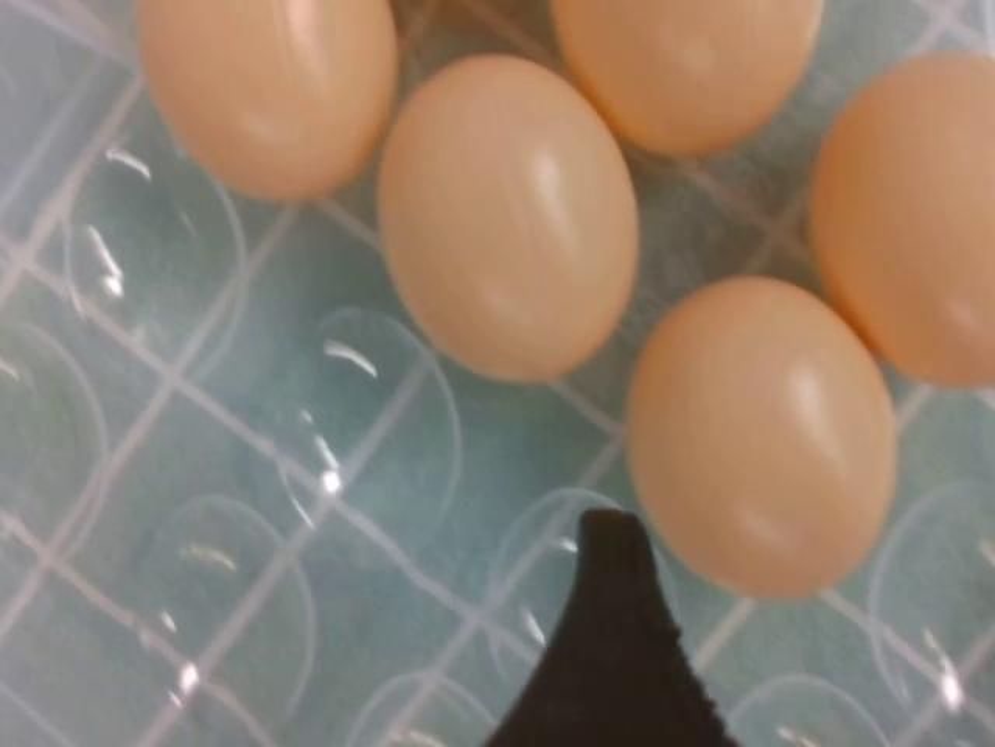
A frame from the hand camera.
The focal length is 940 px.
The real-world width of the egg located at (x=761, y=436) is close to 4 centimeters.
